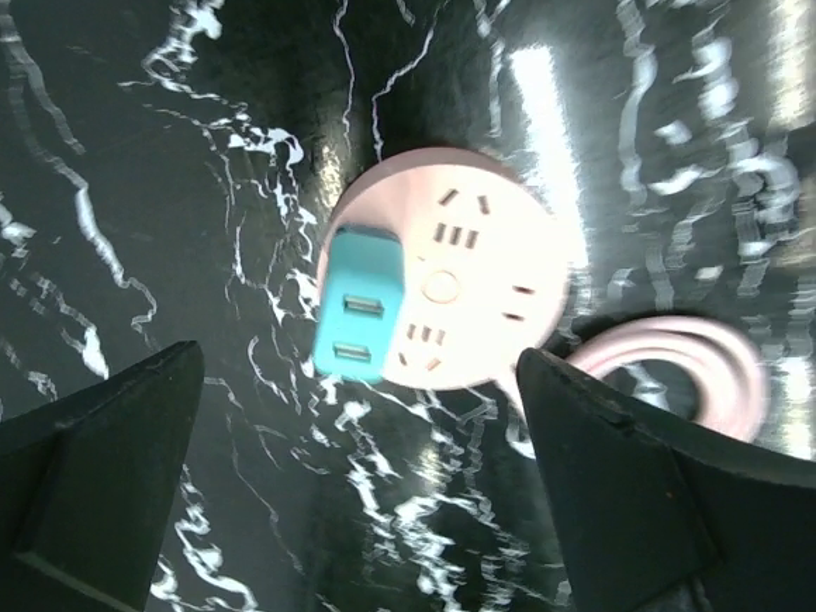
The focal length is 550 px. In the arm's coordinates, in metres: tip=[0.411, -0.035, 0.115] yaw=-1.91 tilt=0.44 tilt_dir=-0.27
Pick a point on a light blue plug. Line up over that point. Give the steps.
Light blue plug: pixel (360, 304)
Spot straight below the gripper: (364, 311)
Error right in the image: about -0.002 m
Error up in the image: about 0.002 m
Image right, in the arm's axes = (cos(yaw), sin(yaw)) = (cos(-1.91), sin(-1.91)) = (-0.333, -0.943)
Image up, in the arm's axes = (-sin(yaw), cos(yaw)) = (0.943, -0.333)
Move = error right * image right + error up * image up = -0.002 * (-0.333, -0.943) + 0.002 * (0.943, -0.333) = (0.003, 0.001) m
New position = tip + move = (0.411, -0.035) + (0.003, 0.001) = (0.414, -0.034) m
Length of the move = sqrt(0.003^2 + 0.001^2) = 0.003 m
Lined up already (within 0.02 m)? 0.003 < 0.02, so yes
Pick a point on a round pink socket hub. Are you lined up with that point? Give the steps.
Round pink socket hub: pixel (486, 266)
Spot straight below the gripper: (364, 311)
Error right in the image: about 0.046 m
Error up in the image: about -0.001 m
Image right, in the arm's axes = (cos(yaw), sin(yaw)) = (cos(-1.91), sin(-1.91)) = (-0.333, -0.943)
Image up, in the arm's axes = (-sin(yaw), cos(yaw)) = (0.943, -0.333)
Move = error right * image right + error up * image up = 0.046 * (-0.333, -0.943) + (-0.001) * (0.943, -0.333) = (-0.016, -0.043) m
New position = tip + move = (0.411, -0.035) + (-0.016, -0.043) = (0.395, -0.078) m
Length of the move = sqrt((-0.016)^2 + (-0.043)^2) = 0.046 m
Lined up (within 0.02 m)? 0.046 >= 0.02, so no
